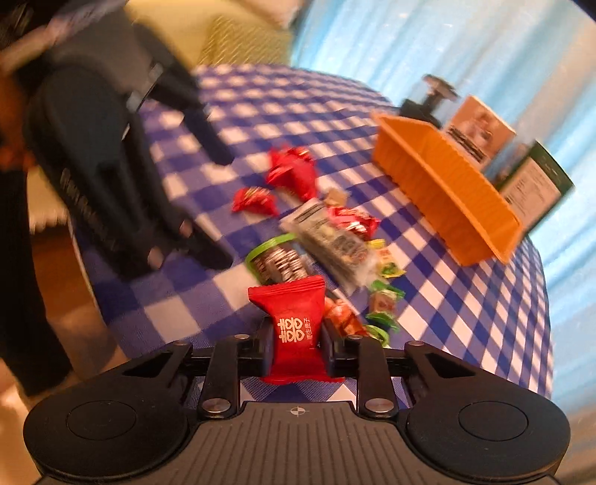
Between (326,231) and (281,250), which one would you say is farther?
(326,231)

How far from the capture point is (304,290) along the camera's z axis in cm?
14.5

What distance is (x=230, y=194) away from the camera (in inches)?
9.29

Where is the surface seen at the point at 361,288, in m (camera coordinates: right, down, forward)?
(0.050, 0.024, 0.216)

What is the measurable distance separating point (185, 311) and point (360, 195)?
23.7 cm

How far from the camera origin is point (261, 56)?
3.392ft

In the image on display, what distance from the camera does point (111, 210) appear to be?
0.256 ft

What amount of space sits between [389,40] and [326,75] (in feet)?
1.66

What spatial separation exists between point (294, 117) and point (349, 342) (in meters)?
0.37

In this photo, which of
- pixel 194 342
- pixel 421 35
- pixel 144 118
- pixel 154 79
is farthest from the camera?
pixel 421 35

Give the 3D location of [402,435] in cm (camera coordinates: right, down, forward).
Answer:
(2.2, 3.7, 4.7)

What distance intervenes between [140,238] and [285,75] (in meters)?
0.56

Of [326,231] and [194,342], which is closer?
[194,342]

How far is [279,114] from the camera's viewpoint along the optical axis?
371mm

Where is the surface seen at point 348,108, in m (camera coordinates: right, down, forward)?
(0.103, -0.299, 0.496)

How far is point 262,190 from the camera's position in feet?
0.74

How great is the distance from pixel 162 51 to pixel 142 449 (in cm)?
18.8

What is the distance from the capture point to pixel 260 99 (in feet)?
1.26

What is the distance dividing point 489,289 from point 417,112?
0.47 m

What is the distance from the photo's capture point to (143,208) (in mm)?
100

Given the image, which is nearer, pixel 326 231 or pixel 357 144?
pixel 326 231

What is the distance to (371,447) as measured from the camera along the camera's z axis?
44 millimetres

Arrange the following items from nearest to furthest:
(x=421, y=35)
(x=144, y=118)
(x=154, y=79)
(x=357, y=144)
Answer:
1. (x=154, y=79)
2. (x=144, y=118)
3. (x=357, y=144)
4. (x=421, y=35)
